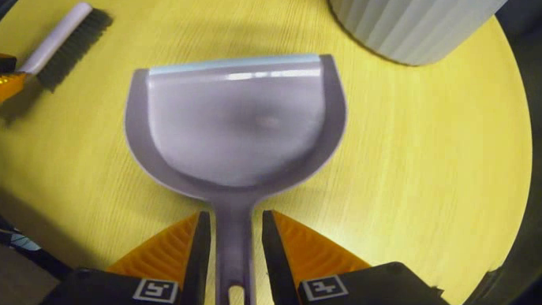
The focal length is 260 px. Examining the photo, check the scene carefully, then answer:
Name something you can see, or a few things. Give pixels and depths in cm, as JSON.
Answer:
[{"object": "worktop", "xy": [435, 150], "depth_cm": 22.2}, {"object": "dustpan", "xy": [234, 122], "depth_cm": 20.7}]

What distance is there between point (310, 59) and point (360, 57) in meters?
0.073

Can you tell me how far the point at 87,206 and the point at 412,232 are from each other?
0.317 m

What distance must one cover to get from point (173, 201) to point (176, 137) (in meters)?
0.064

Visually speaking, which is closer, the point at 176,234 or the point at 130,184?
the point at 176,234

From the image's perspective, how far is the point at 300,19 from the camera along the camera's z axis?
238 mm

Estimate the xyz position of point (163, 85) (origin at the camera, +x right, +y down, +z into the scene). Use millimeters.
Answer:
(-92, -64, 195)

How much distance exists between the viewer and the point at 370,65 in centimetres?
23.3

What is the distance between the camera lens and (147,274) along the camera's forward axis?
0.275ft

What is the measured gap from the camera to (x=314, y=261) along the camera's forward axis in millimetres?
103

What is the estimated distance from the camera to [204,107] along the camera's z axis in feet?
0.667

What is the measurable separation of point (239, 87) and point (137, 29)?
0.162m

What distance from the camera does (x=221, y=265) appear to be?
130 mm

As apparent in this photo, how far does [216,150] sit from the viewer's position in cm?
20.5

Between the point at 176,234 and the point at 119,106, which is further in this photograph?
the point at 119,106

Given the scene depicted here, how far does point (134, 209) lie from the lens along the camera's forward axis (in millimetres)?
201

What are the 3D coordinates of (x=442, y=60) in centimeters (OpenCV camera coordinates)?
(22.1, -11.3, 24.1)

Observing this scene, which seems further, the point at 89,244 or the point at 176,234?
the point at 89,244
